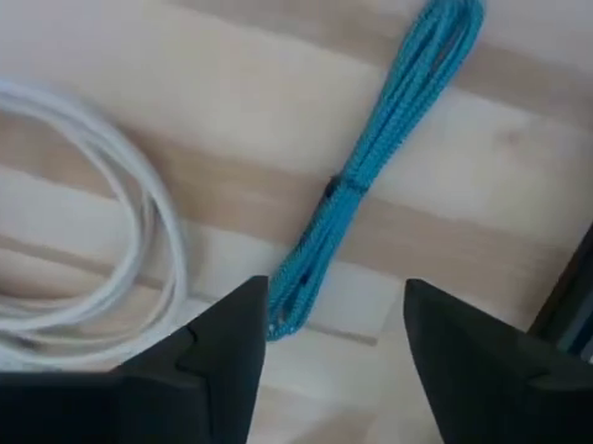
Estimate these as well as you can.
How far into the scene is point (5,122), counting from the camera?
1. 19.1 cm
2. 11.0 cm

1.

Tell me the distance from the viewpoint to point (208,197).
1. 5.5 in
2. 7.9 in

2.

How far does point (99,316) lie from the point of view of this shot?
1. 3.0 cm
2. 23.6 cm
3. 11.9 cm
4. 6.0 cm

2.

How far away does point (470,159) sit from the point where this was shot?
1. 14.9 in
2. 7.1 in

2.

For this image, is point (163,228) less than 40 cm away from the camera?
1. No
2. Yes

2.

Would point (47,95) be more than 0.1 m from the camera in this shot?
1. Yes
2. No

1.

